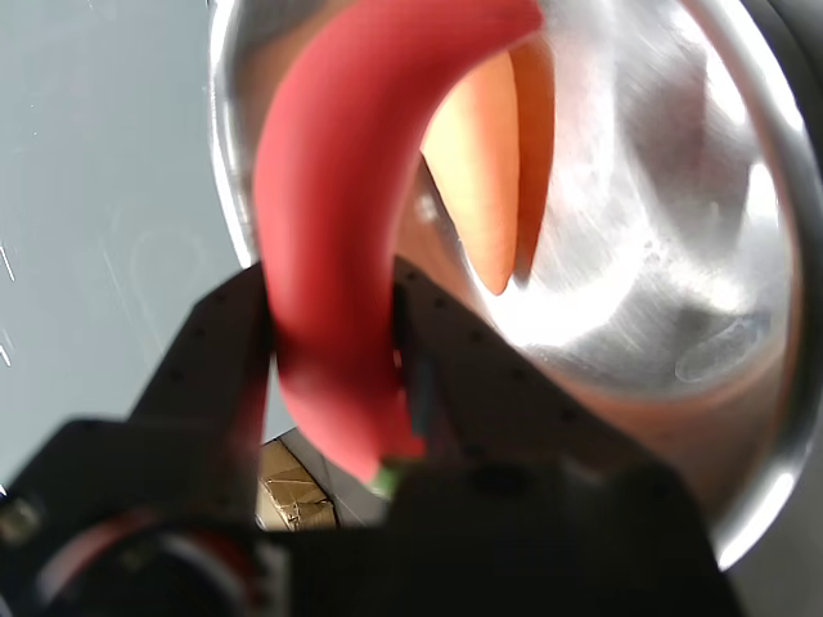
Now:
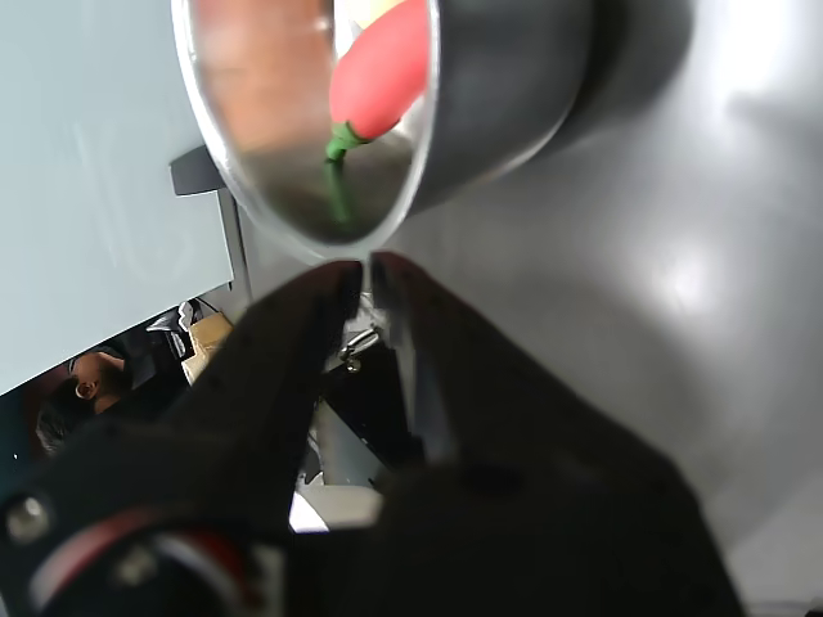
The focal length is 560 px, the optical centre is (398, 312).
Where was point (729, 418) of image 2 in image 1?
out of view
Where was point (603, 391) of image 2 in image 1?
[746, 597]
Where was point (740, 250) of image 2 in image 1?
out of view
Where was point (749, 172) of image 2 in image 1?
out of view
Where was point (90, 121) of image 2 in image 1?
[118, 269]
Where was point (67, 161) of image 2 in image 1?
[96, 315]
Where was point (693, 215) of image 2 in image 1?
out of view
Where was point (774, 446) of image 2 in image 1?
out of view
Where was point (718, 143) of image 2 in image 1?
out of view
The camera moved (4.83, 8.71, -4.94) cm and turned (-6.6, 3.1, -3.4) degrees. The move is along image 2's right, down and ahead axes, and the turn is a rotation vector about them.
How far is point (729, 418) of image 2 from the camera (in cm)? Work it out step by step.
Match in image 1: out of view, so can't triangulate
Depth: about 20.8 cm
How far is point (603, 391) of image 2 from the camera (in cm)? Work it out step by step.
Match in image 1: (746, 597)
Lens distortion: too large to triangulate
Depth: about 26.7 cm
